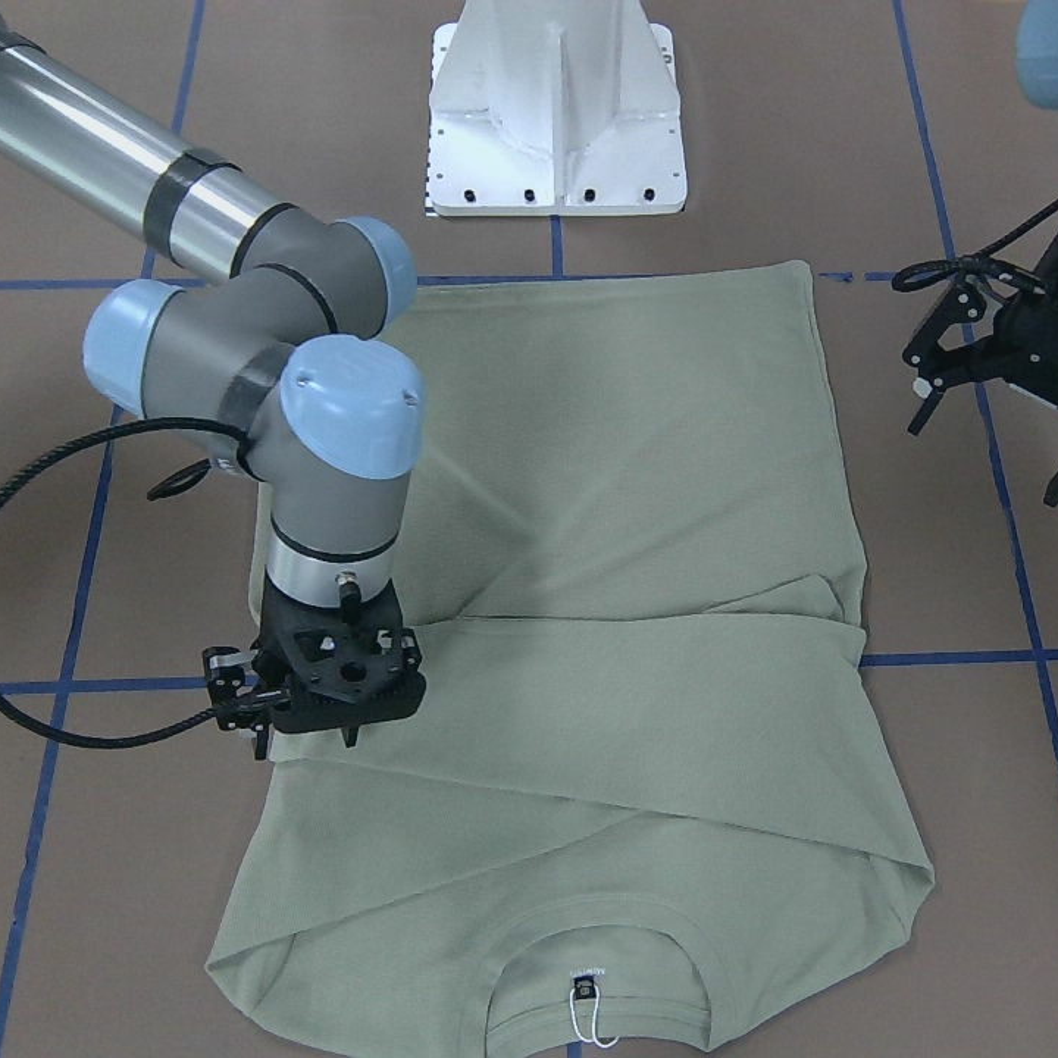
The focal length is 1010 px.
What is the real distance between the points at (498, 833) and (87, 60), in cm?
93.5
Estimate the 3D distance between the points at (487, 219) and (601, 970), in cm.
70.5
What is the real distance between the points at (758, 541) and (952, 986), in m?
0.377
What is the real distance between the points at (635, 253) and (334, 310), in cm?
44.9
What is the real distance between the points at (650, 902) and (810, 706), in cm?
19.7
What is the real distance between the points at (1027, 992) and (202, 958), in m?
0.600
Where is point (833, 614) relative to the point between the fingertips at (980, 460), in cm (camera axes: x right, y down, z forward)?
-4.9, 11.1, 21.1
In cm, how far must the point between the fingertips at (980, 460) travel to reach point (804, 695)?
26.8
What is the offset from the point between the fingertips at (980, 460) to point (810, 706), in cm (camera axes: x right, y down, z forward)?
-7.3, 18.2, 18.6
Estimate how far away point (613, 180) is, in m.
1.033
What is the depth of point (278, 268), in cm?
61.9
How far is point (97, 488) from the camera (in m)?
0.882
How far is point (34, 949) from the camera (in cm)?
72.8
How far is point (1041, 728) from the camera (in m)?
0.836
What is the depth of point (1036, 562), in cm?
89.0
